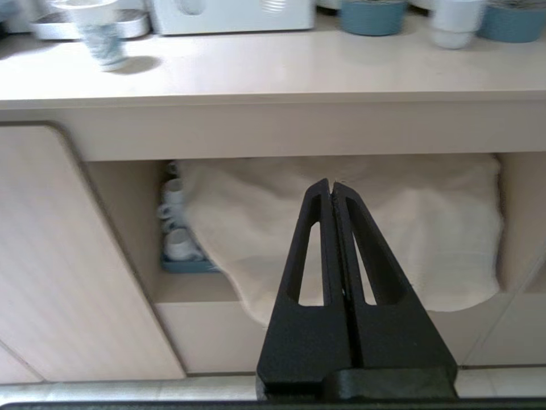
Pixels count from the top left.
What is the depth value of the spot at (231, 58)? 58.8 centimeters
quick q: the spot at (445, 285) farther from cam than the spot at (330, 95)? Yep
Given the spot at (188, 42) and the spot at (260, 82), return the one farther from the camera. The spot at (188, 42)
